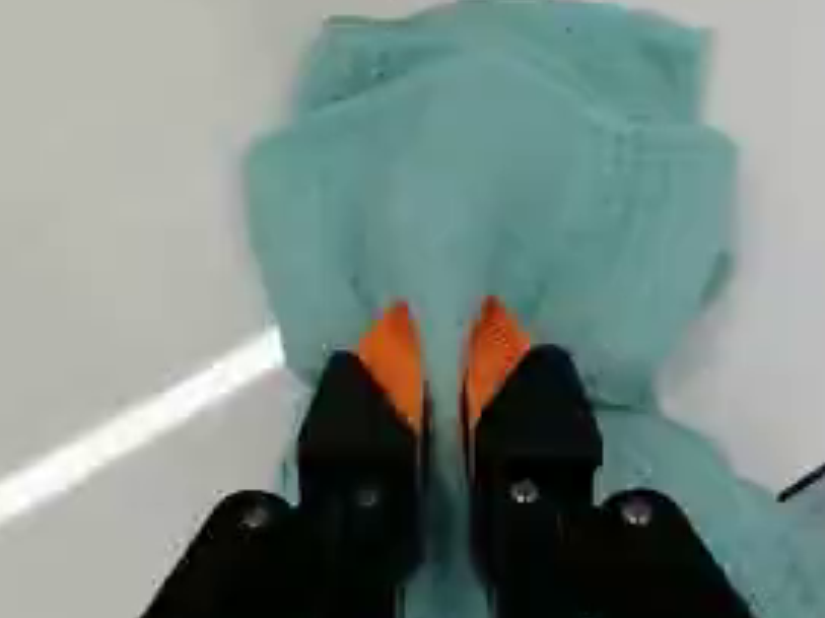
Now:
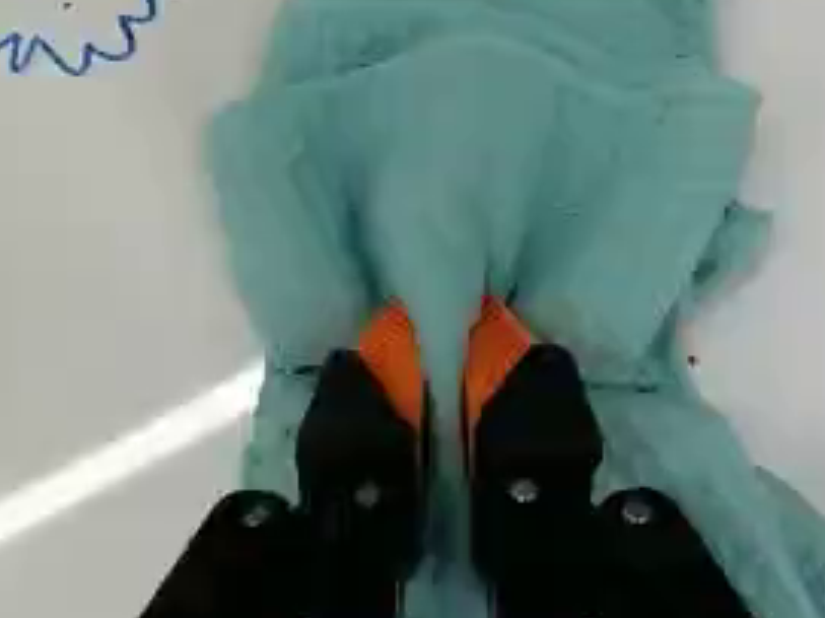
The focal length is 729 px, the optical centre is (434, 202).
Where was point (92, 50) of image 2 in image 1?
out of view
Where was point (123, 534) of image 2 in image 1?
[110, 96]
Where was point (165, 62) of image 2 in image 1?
out of view
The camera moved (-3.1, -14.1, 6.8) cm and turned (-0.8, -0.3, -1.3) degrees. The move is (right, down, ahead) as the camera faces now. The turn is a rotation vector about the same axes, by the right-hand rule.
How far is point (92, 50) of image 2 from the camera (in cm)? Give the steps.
Match in image 1: out of view, so can't triangulate
Estimated depth ≈ 25.3 cm
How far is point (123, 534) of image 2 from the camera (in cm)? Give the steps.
Match in image 1: (110, 96)
Lens distortion: small
Without the rotation = (110, 96) rotated by (0.8, 0.3, 1.3) degrees = (116, 79)
Parallax in y = 79 − 534 = -455 px
Pixels from centre = 79 − 202 = -123 px
Depth = (focal length × move down − pixels from centre × move ahead) / parallax = (729 × (-14.1) − (-123) × 6.8) / (-455) = (-10278.9 − (-836.4)) / (-455) = -9442.5 / (-455) = 20.8 cm
